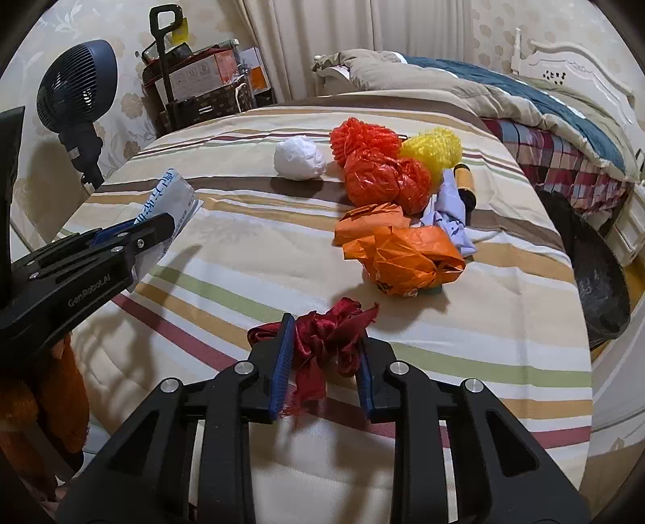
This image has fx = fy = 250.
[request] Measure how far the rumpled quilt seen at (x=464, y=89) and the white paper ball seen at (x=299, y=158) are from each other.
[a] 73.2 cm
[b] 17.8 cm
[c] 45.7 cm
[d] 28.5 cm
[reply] [c]
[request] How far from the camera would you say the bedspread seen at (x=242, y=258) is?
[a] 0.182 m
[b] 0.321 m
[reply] [a]
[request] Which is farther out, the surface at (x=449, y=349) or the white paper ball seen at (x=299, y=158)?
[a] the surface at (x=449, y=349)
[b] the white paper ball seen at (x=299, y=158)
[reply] [b]
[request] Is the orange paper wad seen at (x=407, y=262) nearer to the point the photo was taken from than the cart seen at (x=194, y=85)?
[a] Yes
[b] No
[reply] [a]
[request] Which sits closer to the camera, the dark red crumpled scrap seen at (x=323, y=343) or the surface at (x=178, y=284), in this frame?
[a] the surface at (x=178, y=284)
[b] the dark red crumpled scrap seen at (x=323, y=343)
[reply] [b]
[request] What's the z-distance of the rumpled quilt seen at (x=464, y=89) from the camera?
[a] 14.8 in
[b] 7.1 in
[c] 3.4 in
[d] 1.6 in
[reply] [a]
